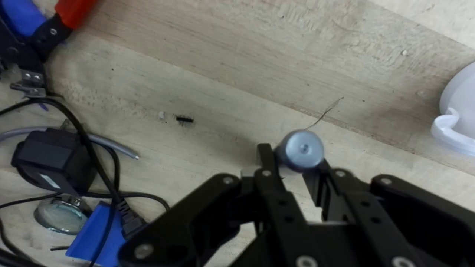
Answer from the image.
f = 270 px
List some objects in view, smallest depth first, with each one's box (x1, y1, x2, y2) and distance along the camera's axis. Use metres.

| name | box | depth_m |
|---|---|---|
| white plastic container | [431, 62, 475, 156] | 0.184 |
| blue plastic object | [0, 0, 46, 37] | 0.196 |
| black power adapter | [11, 128, 97, 196] | 0.215 |
| gray cable | [0, 127, 140, 160] | 0.252 |
| blue plastic object | [66, 202, 125, 267] | 0.290 |

